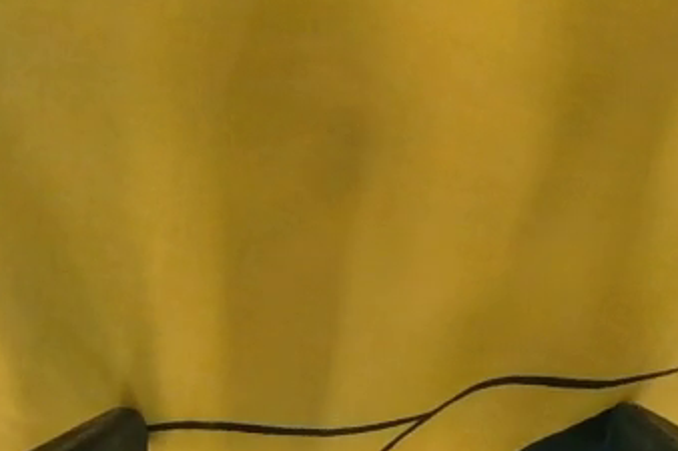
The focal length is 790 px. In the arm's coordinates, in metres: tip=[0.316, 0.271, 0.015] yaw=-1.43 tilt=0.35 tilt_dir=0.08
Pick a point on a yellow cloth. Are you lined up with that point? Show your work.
Yellow cloth: pixel (281, 123)
Where the gripper would land: (371, 418)
Error right in the image ≈ -0.013 m
Error up in the image ≈ 0.057 m
Image right, in the arm's axes = (cos(yaw), sin(yaw)) = (cos(-1.43), sin(-1.43)) = (0.140, -0.990)
Image up, in the arm's axes = (-sin(yaw), cos(yaw)) = (0.990, 0.140)
Move = error right × image right + error up × image up = -0.013 × (0.140, -0.990) + 0.057 × (0.990, 0.140) = (0.055, 0.021) m
New position = tip + move = (0.316, 0.271) + (0.055, 0.021) = (0.371, 0.292) m
Distance to move = √(0.055² + 0.021²) = 0.059 m
Lined up (within 0.02 m)? 0.059 ≥ 0.02, so no
